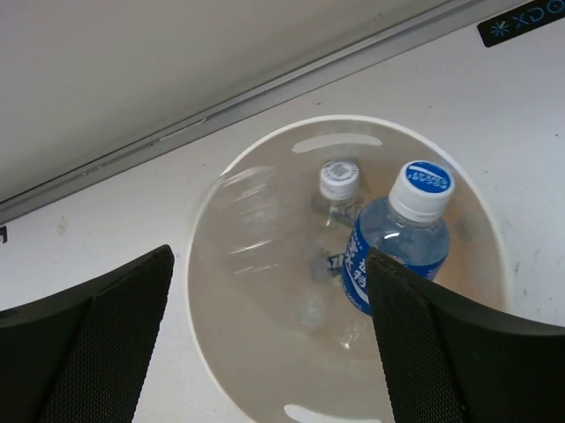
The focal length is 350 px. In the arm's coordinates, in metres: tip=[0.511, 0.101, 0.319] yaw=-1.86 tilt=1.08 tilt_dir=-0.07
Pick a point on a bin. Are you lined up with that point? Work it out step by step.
Bin: at (281, 374)
Going straight down, the gripper lands at: (369, 264)
Error right in the picture ≈ -0.039 m
Error up in the picture ≈ -0.085 m
Picture right, in the arm's axes = (cos(yaw), sin(yaw)) = (cos(-1.86), sin(-1.86)) = (-0.285, -0.958)
Picture up, in the arm's axes = (-sin(yaw), cos(yaw)) = (0.958, -0.285)
Move = error right × picture right + error up × picture up = -0.039 × (-0.285, -0.958) + (-0.085) × (0.958, -0.285) = (-0.070, 0.062) m
Target = tip + move = (0.511, 0.101) + (-0.070, 0.062) = (0.441, 0.163) m
Length of the move = √((-0.070)² + 0.062²) = 0.094 m
Lined up (within 0.02 m)? 0.094 ≥ 0.02, so no
